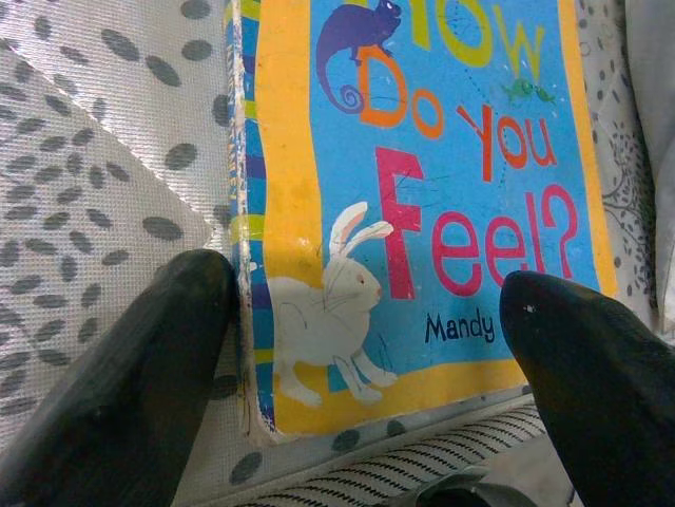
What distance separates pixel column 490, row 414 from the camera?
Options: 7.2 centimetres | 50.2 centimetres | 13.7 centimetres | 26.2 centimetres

13.7 centimetres

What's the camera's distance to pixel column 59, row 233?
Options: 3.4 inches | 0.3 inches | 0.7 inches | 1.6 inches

3.4 inches

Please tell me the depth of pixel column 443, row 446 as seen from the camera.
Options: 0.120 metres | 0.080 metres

0.120 metres

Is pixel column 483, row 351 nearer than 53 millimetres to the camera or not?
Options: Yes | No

No

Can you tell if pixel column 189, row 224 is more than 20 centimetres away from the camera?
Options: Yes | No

No

